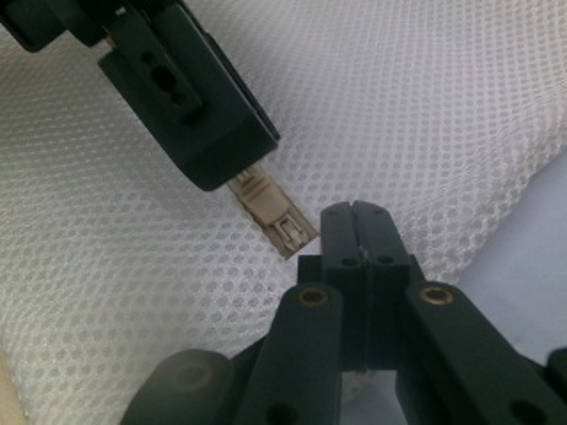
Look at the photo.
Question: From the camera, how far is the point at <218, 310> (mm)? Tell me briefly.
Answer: 87 mm from the camera.

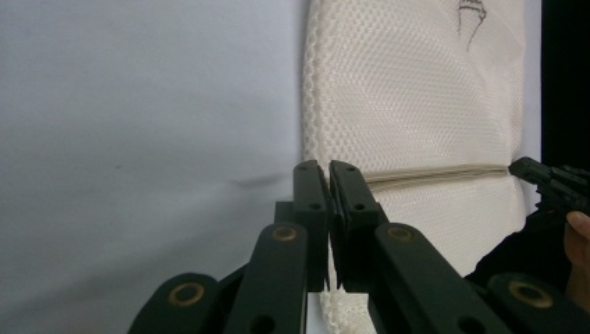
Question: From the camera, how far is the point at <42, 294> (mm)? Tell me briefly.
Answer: 83 mm from the camera.

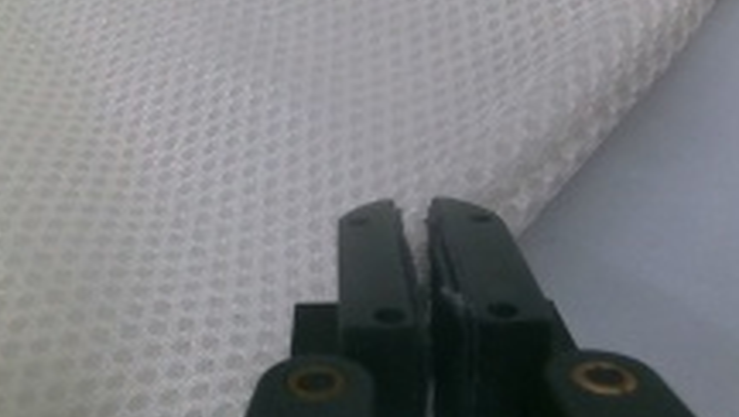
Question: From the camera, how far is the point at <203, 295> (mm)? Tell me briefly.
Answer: 116 mm from the camera.

